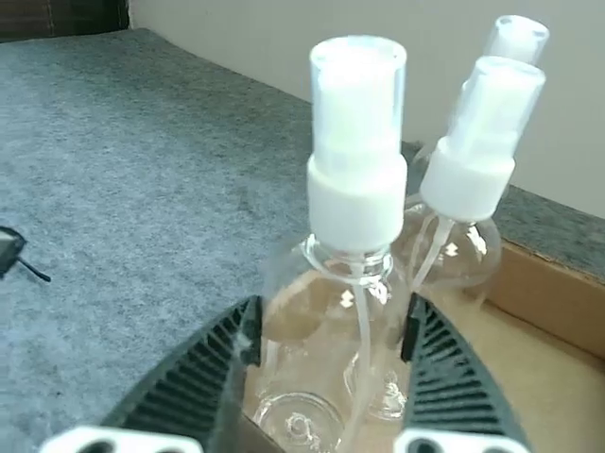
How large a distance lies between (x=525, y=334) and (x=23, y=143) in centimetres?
36.5

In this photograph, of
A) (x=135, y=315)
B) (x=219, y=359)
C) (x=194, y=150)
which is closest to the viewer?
(x=219, y=359)

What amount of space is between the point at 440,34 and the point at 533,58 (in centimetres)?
23.5

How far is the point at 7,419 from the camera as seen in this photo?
0.161 metres

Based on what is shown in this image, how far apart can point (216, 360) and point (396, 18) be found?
14.24 inches

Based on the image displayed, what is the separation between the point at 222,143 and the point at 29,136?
147mm

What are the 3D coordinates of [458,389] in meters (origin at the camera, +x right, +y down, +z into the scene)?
(0.027, 0.031, 0.081)

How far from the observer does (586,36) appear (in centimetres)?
29.5

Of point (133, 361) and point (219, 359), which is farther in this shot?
point (133, 361)

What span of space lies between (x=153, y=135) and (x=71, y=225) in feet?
0.422

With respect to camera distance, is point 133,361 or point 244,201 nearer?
point 133,361

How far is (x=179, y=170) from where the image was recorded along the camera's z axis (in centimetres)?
31.9

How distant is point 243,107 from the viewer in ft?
1.400

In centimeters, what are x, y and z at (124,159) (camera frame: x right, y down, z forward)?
(-14.2, -5.1, 32.3)

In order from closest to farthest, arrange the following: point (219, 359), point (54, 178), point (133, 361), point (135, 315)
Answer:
1. point (219, 359)
2. point (133, 361)
3. point (135, 315)
4. point (54, 178)

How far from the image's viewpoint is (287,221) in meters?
0.285

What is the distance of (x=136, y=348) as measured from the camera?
0.193 meters

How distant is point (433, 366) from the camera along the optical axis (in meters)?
0.088

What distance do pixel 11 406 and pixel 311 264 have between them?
0.145 metres

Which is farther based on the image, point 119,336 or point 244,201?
point 244,201

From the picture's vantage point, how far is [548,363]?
212 millimetres

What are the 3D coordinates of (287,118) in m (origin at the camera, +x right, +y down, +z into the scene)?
(-0.025, -0.107, 0.417)

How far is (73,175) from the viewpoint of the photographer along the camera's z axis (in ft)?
0.978
